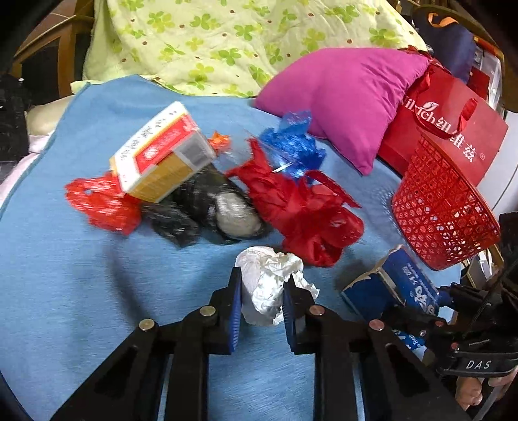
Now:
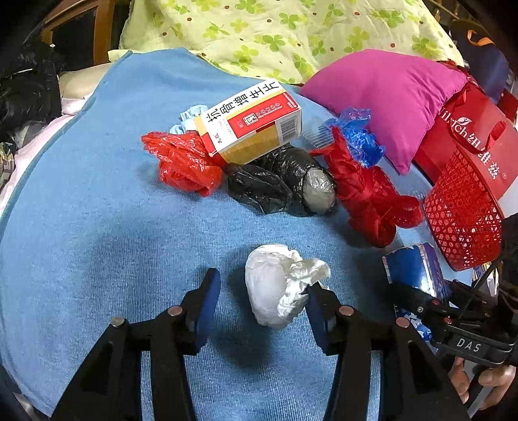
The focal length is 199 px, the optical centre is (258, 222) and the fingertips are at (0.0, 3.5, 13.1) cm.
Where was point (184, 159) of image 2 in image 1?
[99, 202]
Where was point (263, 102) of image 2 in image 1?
[164, 131]
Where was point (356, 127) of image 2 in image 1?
[292, 133]
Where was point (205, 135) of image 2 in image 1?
[117, 175]
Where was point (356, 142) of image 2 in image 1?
[290, 150]
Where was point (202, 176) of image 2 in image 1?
[111, 219]
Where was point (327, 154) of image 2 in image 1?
[238, 174]
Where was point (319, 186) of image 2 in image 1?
[229, 211]
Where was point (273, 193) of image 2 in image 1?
[180, 226]
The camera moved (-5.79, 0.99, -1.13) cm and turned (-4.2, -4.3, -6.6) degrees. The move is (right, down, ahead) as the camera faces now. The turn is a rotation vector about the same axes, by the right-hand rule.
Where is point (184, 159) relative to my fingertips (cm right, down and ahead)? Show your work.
Same point in image 1: (99, 202)
Lens distortion: too large to triangulate
Estimated depth ≈ 13.1 cm
Right of the camera ≈ -5.4 cm
Down from the camera ≈ -4.5 cm
Offset = (right, down, depth) − fingertips = (-5.4, -4.5, 13.1) − (0.0, 3.5, 13.1) = (-5.4, -8.0, 0.0) cm
Between the fingers? no
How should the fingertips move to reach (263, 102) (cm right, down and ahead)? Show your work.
Same point in image 1: (164, 131)
Lens distortion: too large to triangulate
Estimated depth ≈ 13.9 cm
Right of the camera ≈ 0.4 cm
Down from the camera ≈ -9.7 cm
Offset = (right, down, depth) − fingertips = (0.4, -9.7, 13.9) − (0.0, 3.5, 13.1) = (0.4, -13.2, 0.8) cm
Between the fingers? no
